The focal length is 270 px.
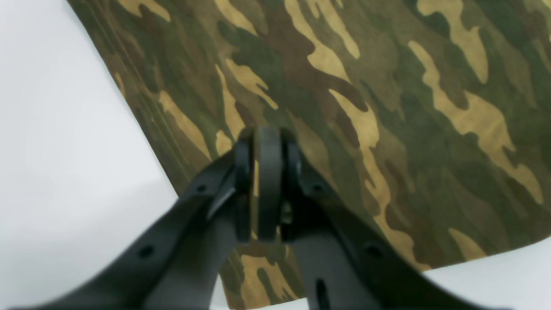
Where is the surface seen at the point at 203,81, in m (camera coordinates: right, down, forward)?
(-0.050, -0.051, 0.186)

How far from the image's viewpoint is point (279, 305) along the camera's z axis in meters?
0.19

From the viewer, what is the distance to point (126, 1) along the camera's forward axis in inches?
7.31

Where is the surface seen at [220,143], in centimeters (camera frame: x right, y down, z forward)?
(-3.9, -0.8, 18.7)

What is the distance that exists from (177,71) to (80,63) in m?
0.08

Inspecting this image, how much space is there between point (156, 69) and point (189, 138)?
53 millimetres

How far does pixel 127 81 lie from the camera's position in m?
0.19

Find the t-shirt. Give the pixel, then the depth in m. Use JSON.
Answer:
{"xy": [388, 78], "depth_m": 0.172}

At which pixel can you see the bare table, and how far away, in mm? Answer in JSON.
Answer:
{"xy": [38, 153], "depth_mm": 213}

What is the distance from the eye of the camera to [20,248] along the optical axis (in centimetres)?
23.0

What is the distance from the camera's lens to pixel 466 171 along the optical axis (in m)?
0.17

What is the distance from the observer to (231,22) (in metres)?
0.18

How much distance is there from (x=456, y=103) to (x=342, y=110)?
68 mm

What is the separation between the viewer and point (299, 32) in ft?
0.57

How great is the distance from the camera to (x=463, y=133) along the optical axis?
0.559 feet

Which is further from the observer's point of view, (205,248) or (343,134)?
(343,134)

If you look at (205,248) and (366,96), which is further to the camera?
(366,96)

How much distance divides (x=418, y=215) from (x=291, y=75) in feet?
0.40

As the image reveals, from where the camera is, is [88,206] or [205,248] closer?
[205,248]
